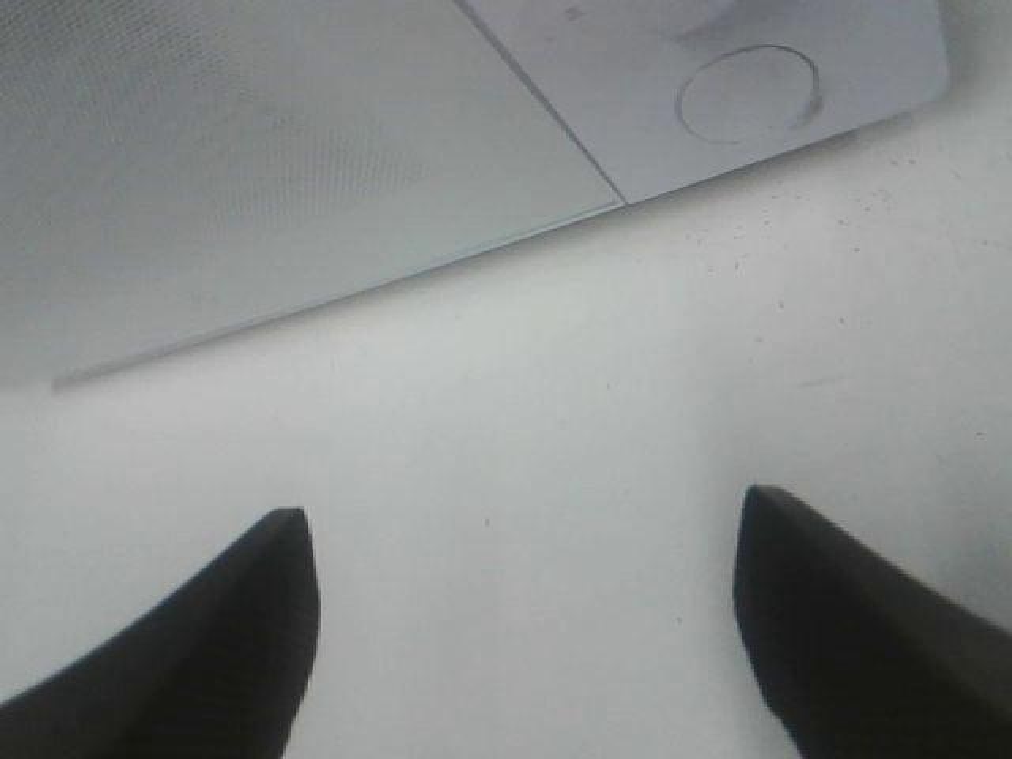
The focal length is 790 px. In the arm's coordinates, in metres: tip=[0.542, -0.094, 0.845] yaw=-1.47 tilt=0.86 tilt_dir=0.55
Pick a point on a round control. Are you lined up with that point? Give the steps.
Round control: at (743, 94)
Spot straight below the gripper: (686, 608)
Offset right in the picture ≈ 0.039 m
Offset up in the picture ≈ 0.119 m
Picture right, in the arm's axes = (cos(yaw), sin(yaw)) = (cos(-1.47), sin(-1.47)) = (0.101, -0.995)
Picture up, in the arm's axes = (-sin(yaw), cos(yaw)) = (0.995, 0.101)
Move = offset right · picture right + offset up · picture up = 0.039 · (0.101, -0.995) + 0.119 · (0.995, 0.101) = (0.122, -0.027) m
New position = tip + move = (0.542, -0.094) + (0.122, -0.027) = (0.664, -0.121) m
Length of the move = √(0.122² + (-0.027)²) = 0.125 m
Lined up (within 0.02 m)? 0.125 ≥ 0.02, so no
